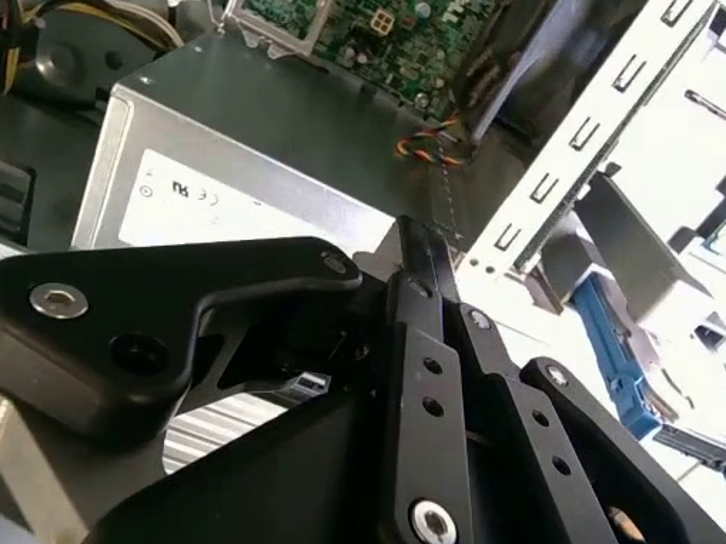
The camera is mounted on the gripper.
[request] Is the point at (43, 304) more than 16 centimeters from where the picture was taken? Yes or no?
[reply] no
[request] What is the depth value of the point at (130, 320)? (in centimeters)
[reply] 7.5
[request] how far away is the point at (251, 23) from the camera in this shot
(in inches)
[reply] 11.6
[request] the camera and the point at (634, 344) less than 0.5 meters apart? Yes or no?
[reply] yes
